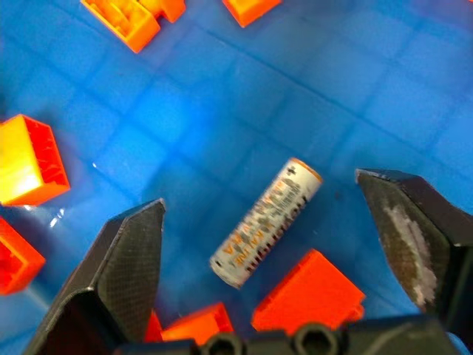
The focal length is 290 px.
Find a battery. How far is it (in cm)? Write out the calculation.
Position in the image: (264, 222)
Edge pixels: (221, 278), (308, 167)
Size in pixels = sqrt((308 - 221)^2 + (278 - 167)^2) = 141 px
Real size: about 5.0 cm
Distance from the camera = focal length * real size / size in pixels = 290 * 5.0 / 141 = 10.3 cm
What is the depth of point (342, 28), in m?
0.123
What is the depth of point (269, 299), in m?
0.101
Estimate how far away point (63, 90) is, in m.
0.136
